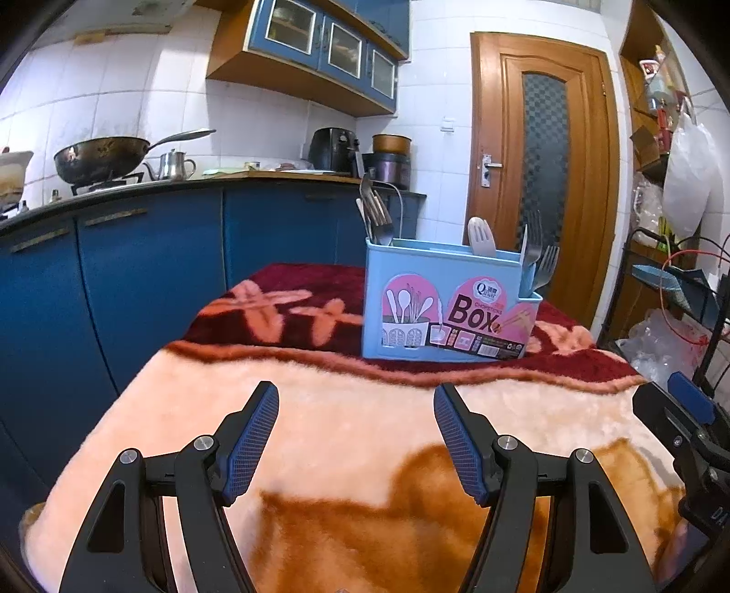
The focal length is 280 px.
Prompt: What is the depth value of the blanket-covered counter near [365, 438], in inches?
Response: Approximately 6.8 inches.

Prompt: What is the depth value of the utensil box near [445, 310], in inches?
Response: Approximately 9.8 inches.

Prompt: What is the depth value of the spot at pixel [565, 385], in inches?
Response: Approximately 8.8 inches.

